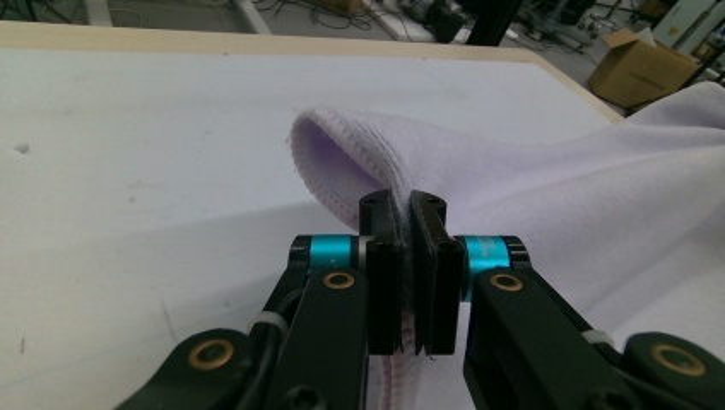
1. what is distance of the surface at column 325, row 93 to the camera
~0.286 metres
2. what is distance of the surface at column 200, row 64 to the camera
~0.265 metres
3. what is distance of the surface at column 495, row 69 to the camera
~0.425 metres
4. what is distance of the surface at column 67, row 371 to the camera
~0.123 metres
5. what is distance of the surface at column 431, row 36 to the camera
~2.161 metres
